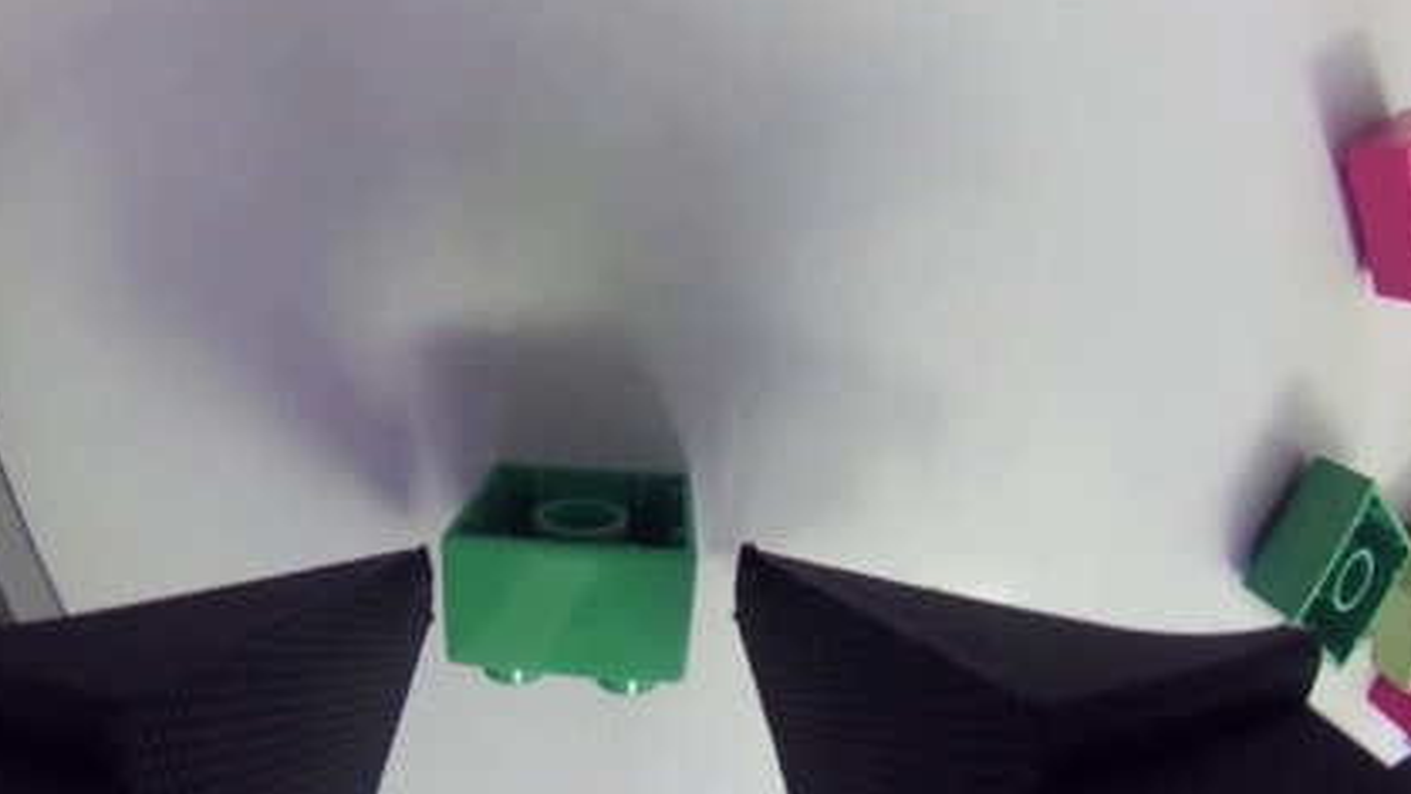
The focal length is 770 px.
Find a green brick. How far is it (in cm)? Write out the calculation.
Location: (568, 569)
Edges: (439, 574), (692, 583)
Size in the image = sqrt((692 - 439)^2 + (583 - 574)^2) = 253 px
Real size: about 3.1 cm
Depth = focal length * real size / size in the image = 770 * 3.1 / 253 = 9.4 cm
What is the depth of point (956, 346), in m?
0.112
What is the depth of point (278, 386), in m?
0.124
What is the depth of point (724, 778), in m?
0.130
